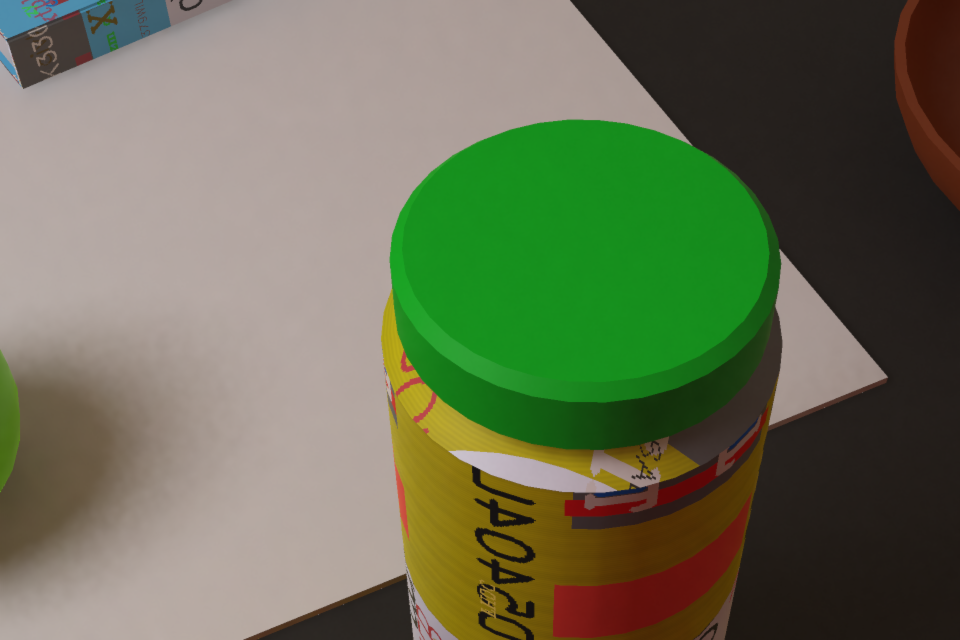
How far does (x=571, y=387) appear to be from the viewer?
204mm

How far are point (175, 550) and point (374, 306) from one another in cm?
9.2

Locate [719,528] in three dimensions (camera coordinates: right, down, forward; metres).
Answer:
(0.039, 0.034, 0.239)

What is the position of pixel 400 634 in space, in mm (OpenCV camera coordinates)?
(-19, 75, 352)

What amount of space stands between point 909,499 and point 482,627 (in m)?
0.161

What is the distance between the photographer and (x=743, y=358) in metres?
0.213

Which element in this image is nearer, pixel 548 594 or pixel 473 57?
pixel 548 594

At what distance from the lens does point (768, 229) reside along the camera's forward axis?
8.80 inches

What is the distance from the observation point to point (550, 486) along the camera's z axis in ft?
0.710

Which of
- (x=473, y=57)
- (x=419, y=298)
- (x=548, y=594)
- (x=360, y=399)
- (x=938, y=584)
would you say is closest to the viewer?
(x=419, y=298)

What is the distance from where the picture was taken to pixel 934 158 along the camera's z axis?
0.399 metres

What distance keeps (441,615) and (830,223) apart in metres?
0.223

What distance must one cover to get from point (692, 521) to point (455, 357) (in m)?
0.049

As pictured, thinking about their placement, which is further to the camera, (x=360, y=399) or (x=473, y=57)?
(x=473, y=57)

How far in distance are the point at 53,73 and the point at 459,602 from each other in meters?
0.301

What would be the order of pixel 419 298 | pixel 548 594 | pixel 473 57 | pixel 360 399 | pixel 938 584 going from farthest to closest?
1. pixel 473 57
2. pixel 360 399
3. pixel 938 584
4. pixel 548 594
5. pixel 419 298

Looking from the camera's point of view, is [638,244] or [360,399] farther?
[360,399]

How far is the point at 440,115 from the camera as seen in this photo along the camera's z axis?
47.2cm

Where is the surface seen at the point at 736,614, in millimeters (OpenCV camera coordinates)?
(61, 70, 354)

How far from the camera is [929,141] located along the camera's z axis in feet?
1.304

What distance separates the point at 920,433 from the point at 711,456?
187mm

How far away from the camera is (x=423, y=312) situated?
0.700 ft

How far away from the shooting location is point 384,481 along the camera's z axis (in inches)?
14.90
